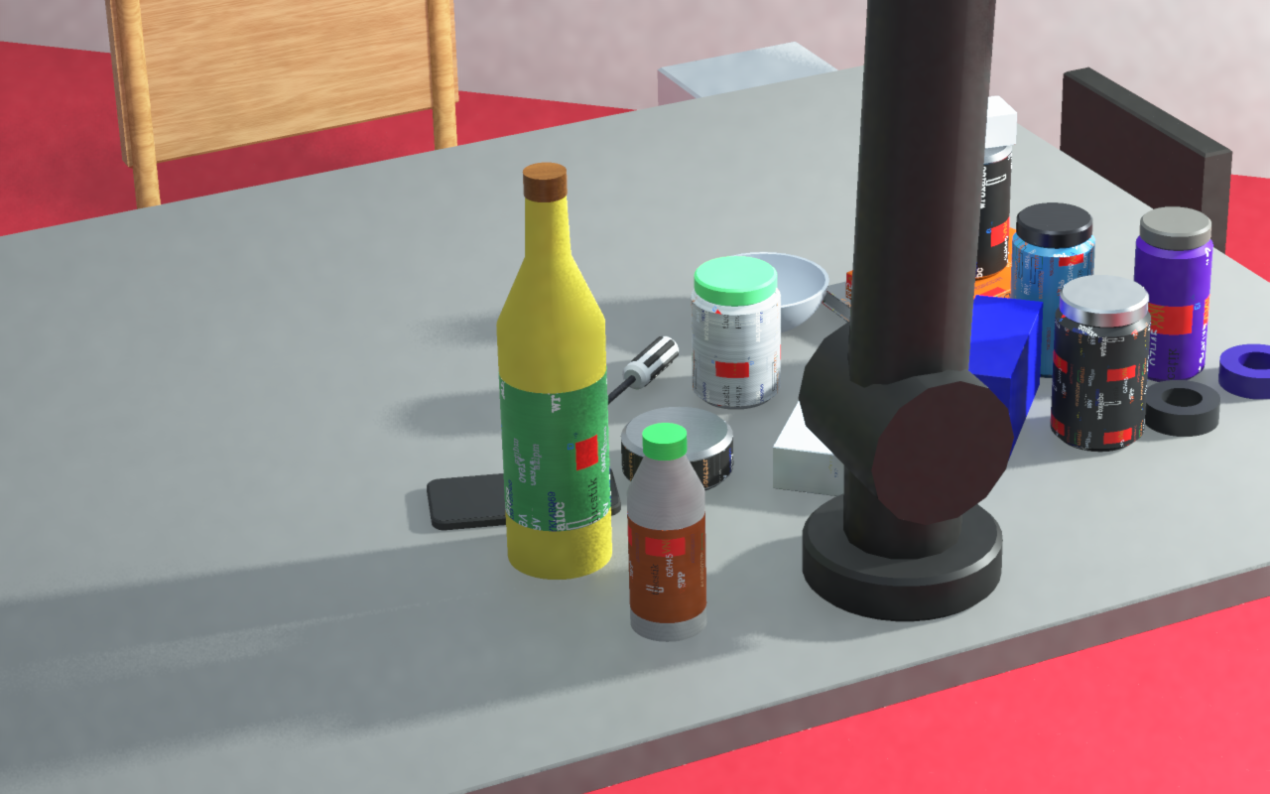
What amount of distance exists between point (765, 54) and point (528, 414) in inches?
85.67

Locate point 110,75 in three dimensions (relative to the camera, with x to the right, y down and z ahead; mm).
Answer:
(-922, -564, 5327)

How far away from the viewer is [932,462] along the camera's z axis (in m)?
2.059

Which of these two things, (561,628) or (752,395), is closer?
(561,628)

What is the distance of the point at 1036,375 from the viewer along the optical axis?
2396 mm

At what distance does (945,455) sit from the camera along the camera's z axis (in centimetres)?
206.1

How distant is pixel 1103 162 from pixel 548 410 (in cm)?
261.5

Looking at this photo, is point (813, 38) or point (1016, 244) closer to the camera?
point (1016, 244)

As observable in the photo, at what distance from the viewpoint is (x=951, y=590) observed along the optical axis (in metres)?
2.097

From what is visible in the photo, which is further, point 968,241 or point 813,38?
point 813,38

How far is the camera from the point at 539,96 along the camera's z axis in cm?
517.8

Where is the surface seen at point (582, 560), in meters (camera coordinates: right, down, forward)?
(-0.037, 0.117, 2.166)

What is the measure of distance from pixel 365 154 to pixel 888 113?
3075 millimetres

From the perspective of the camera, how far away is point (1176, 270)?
7.764 feet

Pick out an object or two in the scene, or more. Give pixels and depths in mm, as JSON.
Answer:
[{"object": "screwdriver", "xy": [647, 365], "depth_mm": 2422}, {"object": "jar", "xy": [735, 332], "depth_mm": 2358}]

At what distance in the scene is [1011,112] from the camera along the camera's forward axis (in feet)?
8.077

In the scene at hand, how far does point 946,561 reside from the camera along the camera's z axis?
6.922 feet

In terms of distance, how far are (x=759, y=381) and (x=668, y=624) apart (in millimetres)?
351
